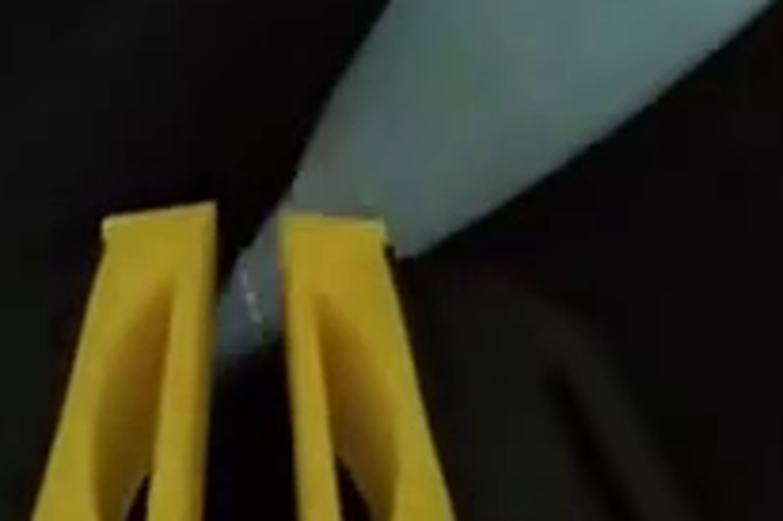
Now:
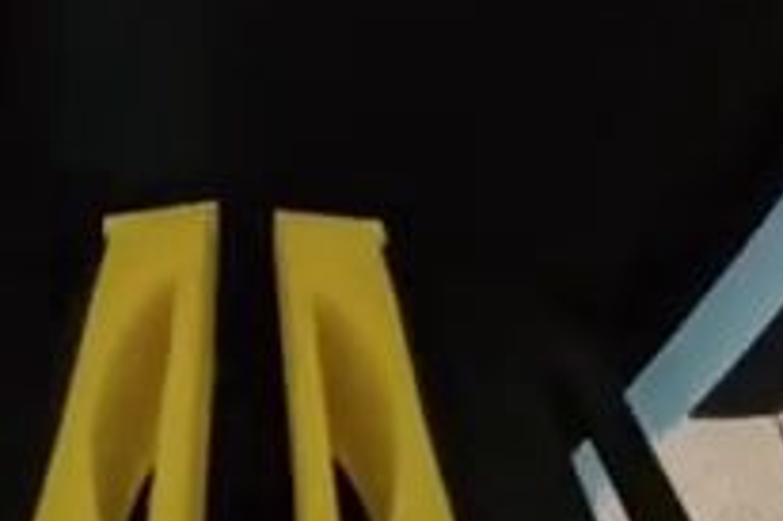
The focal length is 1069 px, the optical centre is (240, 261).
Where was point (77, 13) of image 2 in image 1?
out of view
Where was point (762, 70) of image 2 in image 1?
out of view
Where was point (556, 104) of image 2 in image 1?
out of view
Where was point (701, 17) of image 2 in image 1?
out of view
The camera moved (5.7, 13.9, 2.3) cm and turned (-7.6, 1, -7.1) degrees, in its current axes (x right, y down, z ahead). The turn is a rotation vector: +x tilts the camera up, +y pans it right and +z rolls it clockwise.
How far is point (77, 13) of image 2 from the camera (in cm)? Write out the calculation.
In image 1: out of view, so can't triangulate
Depth by eye ≈ 19.1 cm
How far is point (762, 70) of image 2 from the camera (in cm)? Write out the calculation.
In image 1: out of view, so can't triangulate
Depth by eye ≈ 26.9 cm
